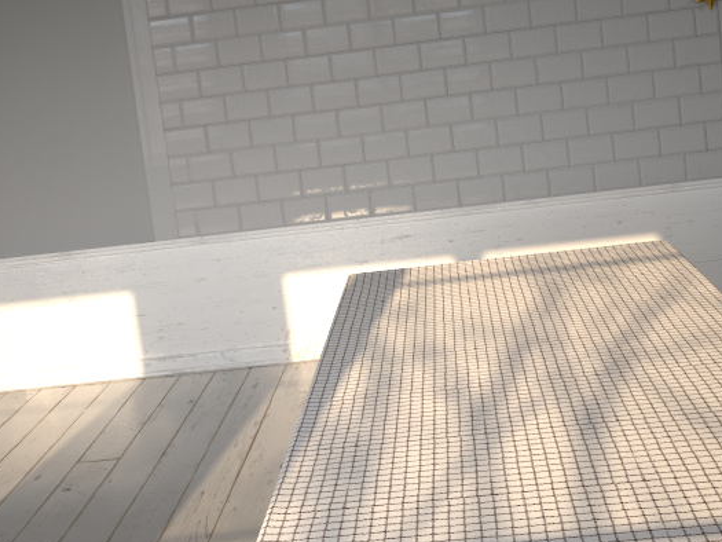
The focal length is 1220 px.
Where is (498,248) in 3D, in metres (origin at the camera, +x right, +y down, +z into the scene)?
(0.59, -0.10, 5.26)

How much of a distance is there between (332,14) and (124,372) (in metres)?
1.83

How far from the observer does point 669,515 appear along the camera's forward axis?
1.48 m

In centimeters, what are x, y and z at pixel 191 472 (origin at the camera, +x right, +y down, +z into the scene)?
(-57, 67, 417)

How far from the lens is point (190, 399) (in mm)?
5020

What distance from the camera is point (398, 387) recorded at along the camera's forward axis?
2.12 metres

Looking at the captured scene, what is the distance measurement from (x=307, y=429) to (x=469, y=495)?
0.41 metres

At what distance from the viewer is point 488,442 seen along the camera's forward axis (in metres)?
1.80

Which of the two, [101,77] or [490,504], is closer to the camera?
[490,504]

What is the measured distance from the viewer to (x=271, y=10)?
5.09 metres

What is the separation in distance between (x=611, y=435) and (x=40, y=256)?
159 inches

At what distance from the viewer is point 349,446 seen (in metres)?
1.85

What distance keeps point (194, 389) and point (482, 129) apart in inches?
64.0

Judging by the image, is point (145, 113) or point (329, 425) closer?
point (329, 425)

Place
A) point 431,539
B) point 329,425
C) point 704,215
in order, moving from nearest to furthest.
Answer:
point 431,539 < point 329,425 < point 704,215

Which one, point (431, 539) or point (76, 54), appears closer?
point (431, 539)

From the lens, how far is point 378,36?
5.08 m

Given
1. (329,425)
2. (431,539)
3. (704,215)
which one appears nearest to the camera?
(431,539)

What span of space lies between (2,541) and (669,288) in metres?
2.26

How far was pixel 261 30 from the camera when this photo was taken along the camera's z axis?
5.11 metres

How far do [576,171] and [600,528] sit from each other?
3799mm

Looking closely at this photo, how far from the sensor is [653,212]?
518 centimetres

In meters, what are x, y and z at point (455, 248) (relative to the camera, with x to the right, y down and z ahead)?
(0.41, -0.10, 5.27)
